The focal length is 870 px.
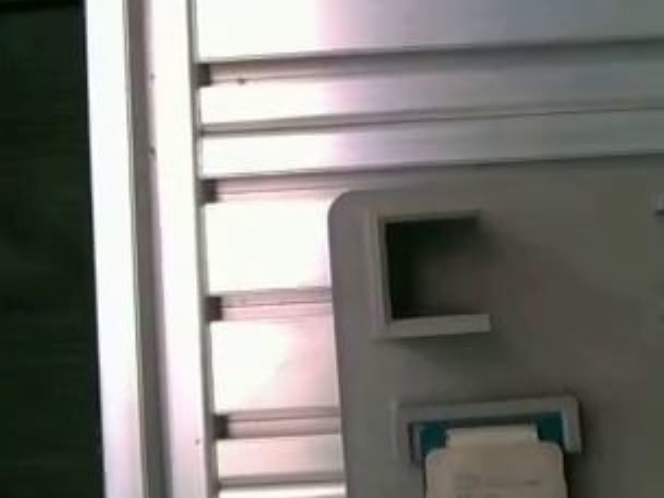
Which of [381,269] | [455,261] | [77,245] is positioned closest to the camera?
[381,269]

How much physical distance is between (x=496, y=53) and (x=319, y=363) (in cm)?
12.2

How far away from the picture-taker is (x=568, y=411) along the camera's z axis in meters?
0.267

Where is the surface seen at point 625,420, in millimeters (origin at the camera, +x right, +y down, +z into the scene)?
(96, 56, 278)

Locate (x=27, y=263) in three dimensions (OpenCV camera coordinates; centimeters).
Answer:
(-39.8, 1.8, 116.8)

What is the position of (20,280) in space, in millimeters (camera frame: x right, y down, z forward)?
(-406, 41, 1167)

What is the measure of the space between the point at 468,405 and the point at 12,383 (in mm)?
1007

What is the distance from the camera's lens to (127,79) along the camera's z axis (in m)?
0.302

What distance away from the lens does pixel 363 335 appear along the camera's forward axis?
0.938 ft

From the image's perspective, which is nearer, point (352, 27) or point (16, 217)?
point (352, 27)

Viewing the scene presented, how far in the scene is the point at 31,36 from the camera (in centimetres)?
118.5

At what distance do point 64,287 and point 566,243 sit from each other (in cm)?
97.7

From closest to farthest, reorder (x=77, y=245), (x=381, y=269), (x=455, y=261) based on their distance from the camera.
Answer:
(x=381, y=269), (x=455, y=261), (x=77, y=245)

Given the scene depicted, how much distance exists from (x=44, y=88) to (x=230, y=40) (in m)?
0.955

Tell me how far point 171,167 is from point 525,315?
0.425ft

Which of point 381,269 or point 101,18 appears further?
point 101,18

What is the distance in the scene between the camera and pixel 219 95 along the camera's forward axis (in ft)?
0.987

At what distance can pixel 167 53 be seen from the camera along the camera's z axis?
0.990 feet

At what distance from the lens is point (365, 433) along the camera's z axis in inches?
11.19

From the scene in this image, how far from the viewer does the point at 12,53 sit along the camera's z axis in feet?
3.894

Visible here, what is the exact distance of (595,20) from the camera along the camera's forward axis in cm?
28.9

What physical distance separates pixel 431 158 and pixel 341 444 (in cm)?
10.0
